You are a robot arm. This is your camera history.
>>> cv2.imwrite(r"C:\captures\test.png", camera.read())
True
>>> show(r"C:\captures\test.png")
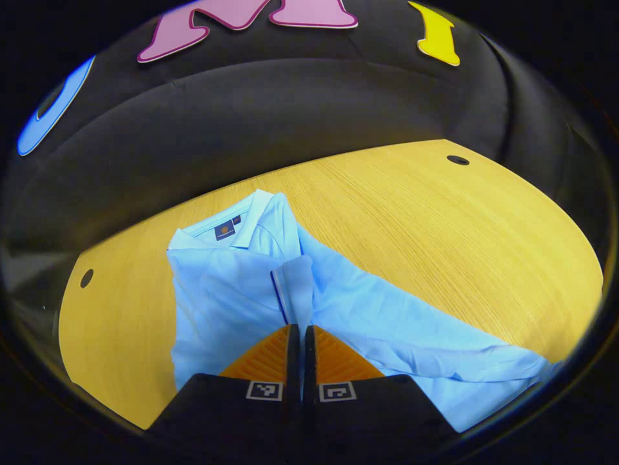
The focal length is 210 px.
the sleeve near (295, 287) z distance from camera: 16.2 cm.
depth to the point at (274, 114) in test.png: 25.9 cm.
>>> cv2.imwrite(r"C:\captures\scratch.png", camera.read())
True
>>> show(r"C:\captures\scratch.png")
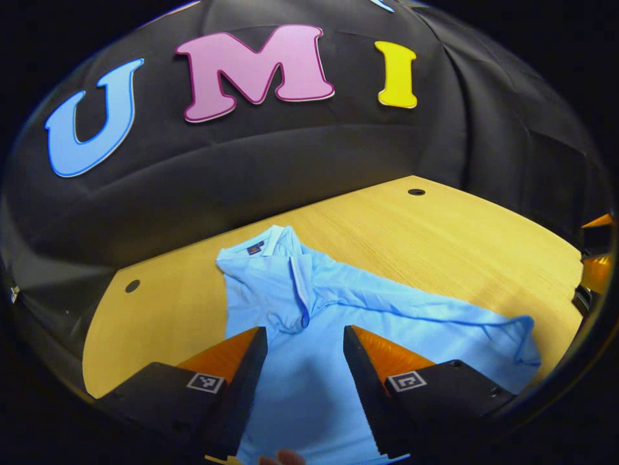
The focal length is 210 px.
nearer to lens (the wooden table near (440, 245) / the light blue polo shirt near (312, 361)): The light blue polo shirt.
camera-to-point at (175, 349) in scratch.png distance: 20.5 cm.
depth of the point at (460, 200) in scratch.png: 46.7 cm.
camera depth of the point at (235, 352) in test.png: 13.2 cm.
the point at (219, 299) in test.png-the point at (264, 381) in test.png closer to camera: The point at (264, 381) in test.png.
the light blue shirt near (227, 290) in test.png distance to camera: 17.4 cm.
